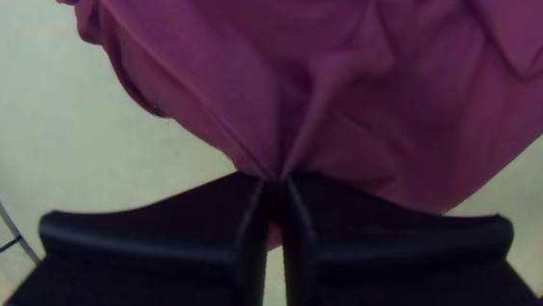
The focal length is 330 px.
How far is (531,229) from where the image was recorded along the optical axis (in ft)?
0.655

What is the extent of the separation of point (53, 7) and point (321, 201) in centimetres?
25.5

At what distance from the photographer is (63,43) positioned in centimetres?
20.9

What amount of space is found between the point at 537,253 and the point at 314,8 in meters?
0.266

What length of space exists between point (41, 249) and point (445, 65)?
0.388 metres

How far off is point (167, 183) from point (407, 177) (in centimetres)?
15.6

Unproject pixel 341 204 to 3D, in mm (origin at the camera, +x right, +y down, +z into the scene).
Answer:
(13, 10, 64)

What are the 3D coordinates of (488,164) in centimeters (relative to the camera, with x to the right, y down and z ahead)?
(13.5, 1.4, 17.8)

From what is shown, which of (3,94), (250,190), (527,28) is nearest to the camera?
(250,190)

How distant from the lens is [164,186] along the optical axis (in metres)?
0.227

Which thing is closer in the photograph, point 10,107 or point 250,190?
point 250,190

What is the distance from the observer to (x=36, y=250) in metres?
0.282

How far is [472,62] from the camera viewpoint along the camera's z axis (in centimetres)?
15.7

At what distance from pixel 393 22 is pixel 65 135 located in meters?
0.248

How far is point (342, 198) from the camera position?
6.8 cm

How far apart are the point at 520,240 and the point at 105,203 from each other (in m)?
0.327

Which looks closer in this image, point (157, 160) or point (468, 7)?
point (468, 7)

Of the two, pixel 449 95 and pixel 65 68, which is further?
pixel 65 68

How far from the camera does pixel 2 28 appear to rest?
0.216 metres

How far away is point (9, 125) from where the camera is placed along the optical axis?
0.241 metres

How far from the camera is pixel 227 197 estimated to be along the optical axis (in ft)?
0.232

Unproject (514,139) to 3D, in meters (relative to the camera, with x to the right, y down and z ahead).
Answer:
(0.152, 0.000, 0.170)

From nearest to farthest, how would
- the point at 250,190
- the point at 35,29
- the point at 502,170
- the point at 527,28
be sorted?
the point at 250,190 < the point at 527,28 < the point at 502,170 < the point at 35,29
